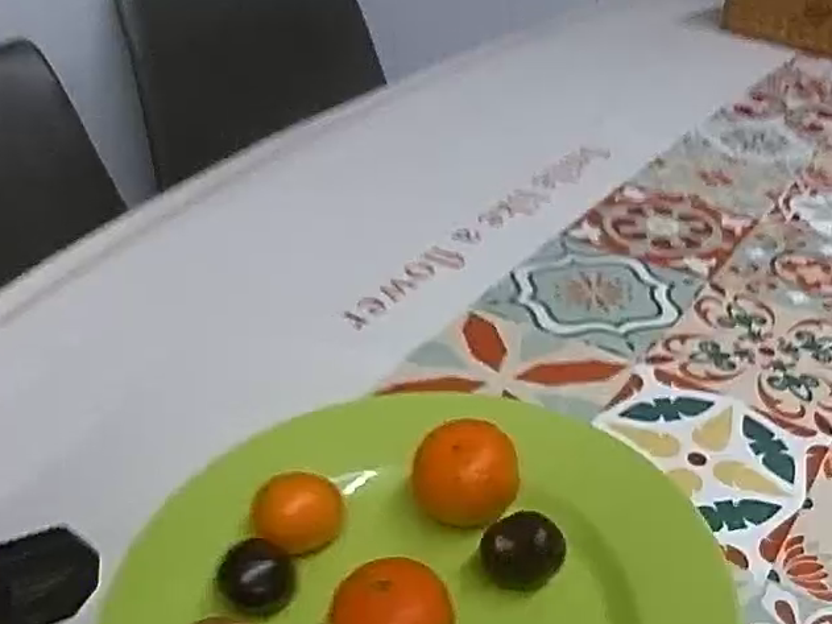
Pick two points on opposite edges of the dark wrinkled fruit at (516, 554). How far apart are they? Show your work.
Physical span ~ 2.8 cm
Opposite edges: (488, 571), (559, 529)
Apparent span = sqrt((559 - 488)**2 + (571 - 529)**2) = 82 px
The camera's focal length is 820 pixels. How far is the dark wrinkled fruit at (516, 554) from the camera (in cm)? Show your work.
Depth = focal length * physical span / apparent span = 820 * 2.8 / 82 = 28.0 cm
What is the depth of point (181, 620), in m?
0.266
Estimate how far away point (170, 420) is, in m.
0.368
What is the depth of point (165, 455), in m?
0.351
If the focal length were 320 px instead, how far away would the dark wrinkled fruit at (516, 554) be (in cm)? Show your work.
Depth = focal length * physical span / apparent span = 320 * 2.8 / 82 = 10.9 cm
